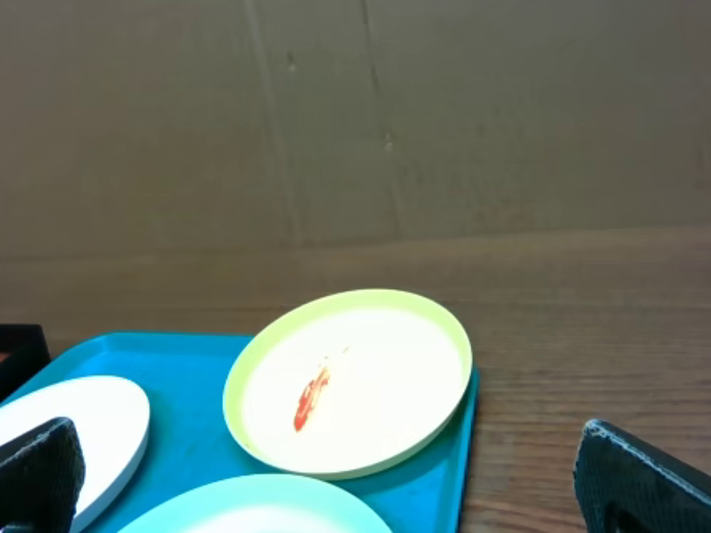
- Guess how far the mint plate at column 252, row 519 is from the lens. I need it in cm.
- Approx. 30.2cm
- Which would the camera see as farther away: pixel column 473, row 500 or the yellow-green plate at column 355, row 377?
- The yellow-green plate at column 355, row 377
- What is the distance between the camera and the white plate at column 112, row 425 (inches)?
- Approx. 15.9in
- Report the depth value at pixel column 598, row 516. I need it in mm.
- Approx. 90mm
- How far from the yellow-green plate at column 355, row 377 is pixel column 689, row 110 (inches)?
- Approx. 16.5in
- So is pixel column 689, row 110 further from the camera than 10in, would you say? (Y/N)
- Y
